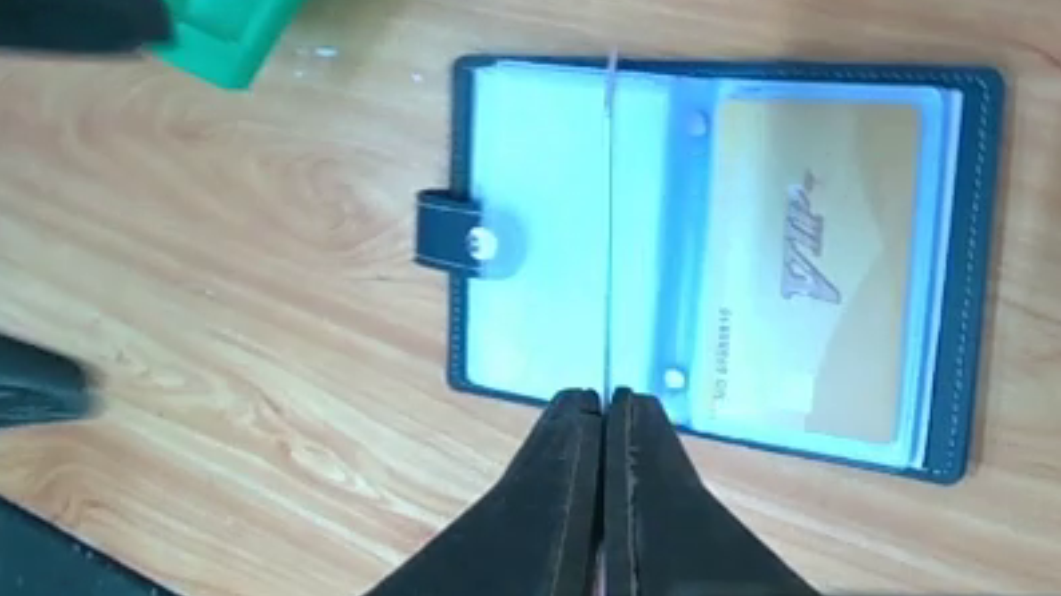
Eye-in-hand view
Which would less easily pass through a narrow gap, the card holder at column 701, row 233 or the tan credit card at column 813, row 185?
A: the card holder
B: the tan credit card
A

Of the two upright gridlines in a rule-of-thirds overlay, which one, left or right, is closer to the card holder at column 701, row 233?
A: right
B: left
A

Centered and lined up on top of the card holder at column 701, row 233, would the tan credit card at column 813, row 185 extend past both ends of it?
A: yes
B: no
B

Could the gripper sweep through the whole left half of the photo and hit the part of the card holder at column 701, row 233?
A: yes
B: no
B

